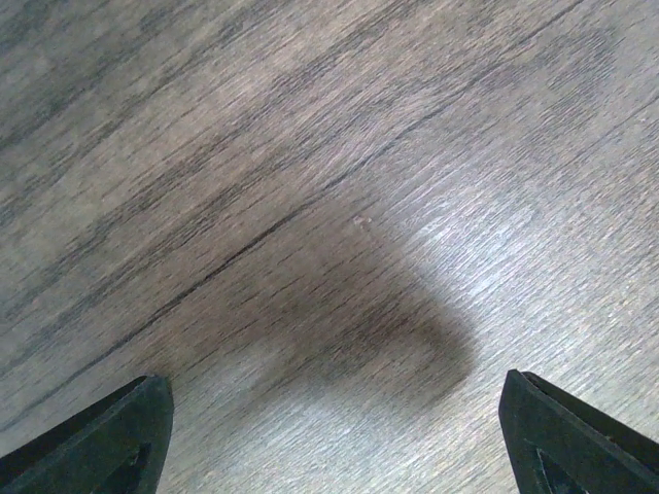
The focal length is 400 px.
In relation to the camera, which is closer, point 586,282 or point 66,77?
point 66,77

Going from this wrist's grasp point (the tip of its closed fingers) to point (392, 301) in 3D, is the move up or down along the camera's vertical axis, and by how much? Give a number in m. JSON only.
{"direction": "up", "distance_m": 0.022}

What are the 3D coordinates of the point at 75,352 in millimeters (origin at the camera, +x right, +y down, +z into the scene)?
(-59, 23, 92)

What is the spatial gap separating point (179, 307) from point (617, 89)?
11.7 cm

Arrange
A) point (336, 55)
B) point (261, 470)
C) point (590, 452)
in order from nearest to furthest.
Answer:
point (590, 452), point (336, 55), point (261, 470)

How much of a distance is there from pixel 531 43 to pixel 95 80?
0.311 feet

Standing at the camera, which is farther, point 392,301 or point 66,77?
point 392,301

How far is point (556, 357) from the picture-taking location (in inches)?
4.44

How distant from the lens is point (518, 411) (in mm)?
87

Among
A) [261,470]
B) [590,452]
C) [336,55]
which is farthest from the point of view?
[261,470]

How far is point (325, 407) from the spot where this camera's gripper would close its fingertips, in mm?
12

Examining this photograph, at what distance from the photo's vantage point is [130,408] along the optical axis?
0.254ft

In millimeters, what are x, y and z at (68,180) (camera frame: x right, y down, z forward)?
(-55, -15, 83)

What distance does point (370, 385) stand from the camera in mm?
106

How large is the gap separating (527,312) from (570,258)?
18mm

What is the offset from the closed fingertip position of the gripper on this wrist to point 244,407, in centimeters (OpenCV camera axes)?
(-2.3, 0.5, 0.6)

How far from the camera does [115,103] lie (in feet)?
0.267

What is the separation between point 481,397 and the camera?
11.2 cm

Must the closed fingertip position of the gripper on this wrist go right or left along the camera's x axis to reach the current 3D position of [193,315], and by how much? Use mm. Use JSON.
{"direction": "left", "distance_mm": 33}

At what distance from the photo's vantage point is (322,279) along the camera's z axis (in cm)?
9.7

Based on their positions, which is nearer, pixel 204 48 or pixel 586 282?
pixel 204 48

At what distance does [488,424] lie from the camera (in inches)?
4.51

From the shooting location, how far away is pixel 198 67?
82 millimetres

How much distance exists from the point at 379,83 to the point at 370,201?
2.6 centimetres

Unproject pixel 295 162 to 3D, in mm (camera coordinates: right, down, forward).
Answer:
(-9, -20, 89)

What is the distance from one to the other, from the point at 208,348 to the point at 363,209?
0.163 ft
